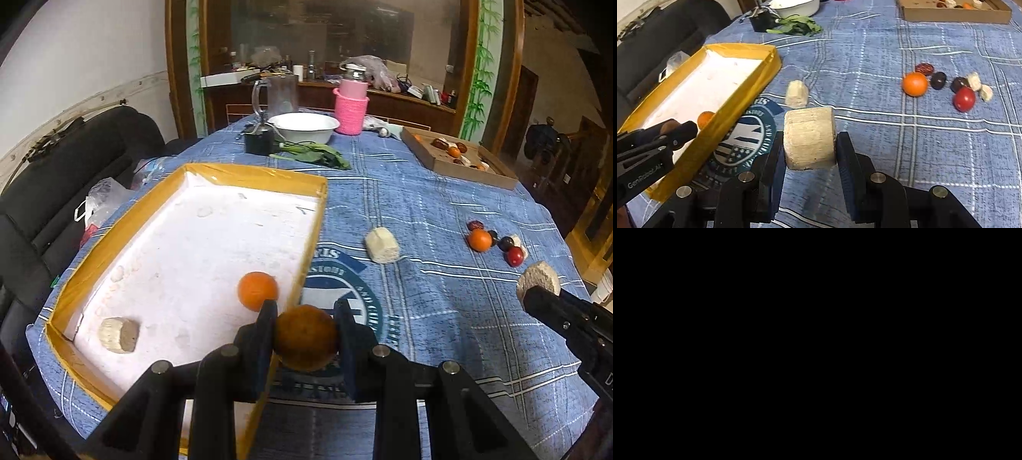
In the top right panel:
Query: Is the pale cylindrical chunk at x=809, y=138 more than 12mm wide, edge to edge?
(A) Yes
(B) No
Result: A
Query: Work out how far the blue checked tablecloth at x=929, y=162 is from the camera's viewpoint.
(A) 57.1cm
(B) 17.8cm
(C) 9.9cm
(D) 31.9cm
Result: B
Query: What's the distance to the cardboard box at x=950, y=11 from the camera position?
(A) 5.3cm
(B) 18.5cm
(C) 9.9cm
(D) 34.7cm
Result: D
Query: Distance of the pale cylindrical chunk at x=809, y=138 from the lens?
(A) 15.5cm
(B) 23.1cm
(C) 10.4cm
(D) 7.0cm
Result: C
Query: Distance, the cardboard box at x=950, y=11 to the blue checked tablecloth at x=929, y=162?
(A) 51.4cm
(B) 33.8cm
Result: B
